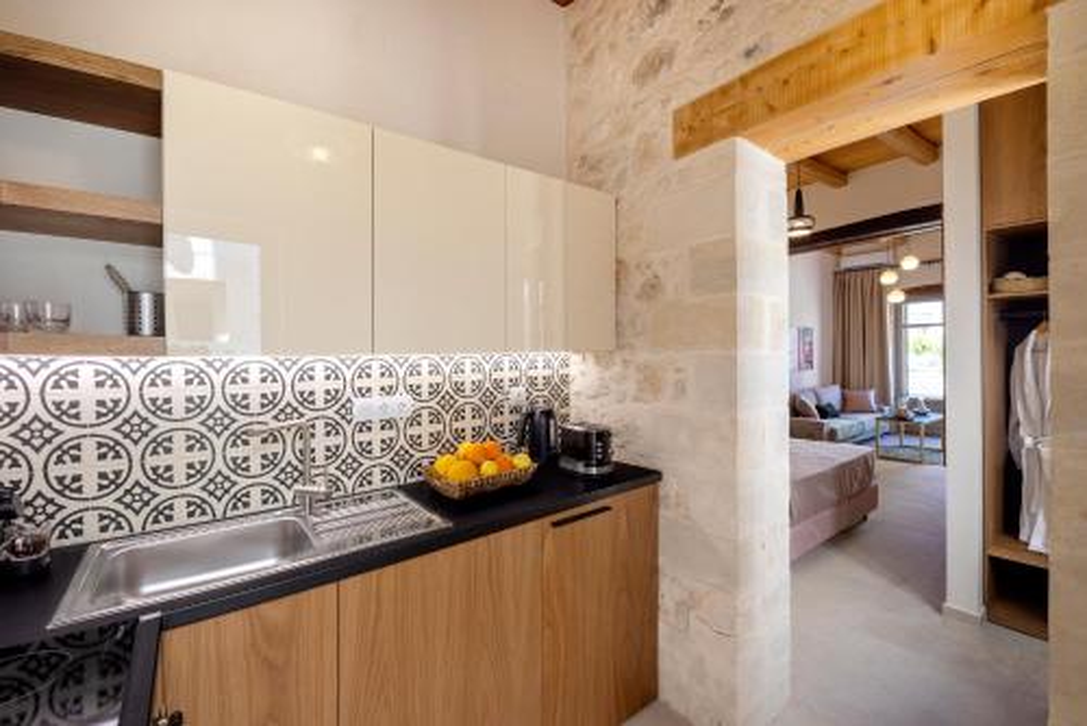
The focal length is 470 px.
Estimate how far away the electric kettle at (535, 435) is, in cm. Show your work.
Opposite edges: (538, 406), (538, 464)
Real size: about 24.8 cm
Apparent size = 464 - 406 = 58 px
Depth = focal length * real size / apparent size = 470 * 24.8 / 58 = 201.0 cm
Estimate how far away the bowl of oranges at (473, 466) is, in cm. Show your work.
Opposite edges: (425, 481), (530, 456)
Real size: about 36.7 cm
Apparent size = sqrt((530 - 425)^2 + (481 - 456)^2) = 108 px
Depth = focal length * real size / apparent size = 470 * 36.7 / 108 = 159.7 cm
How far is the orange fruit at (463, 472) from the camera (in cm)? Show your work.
Opposite edges: (445, 472), (478, 472)
Real size: about 10.8 cm
Apparent size = 478 - 445 = 33 px
Depth = focal length * real size / apparent size = 470 * 10.8 / 33 = 153.8 cm
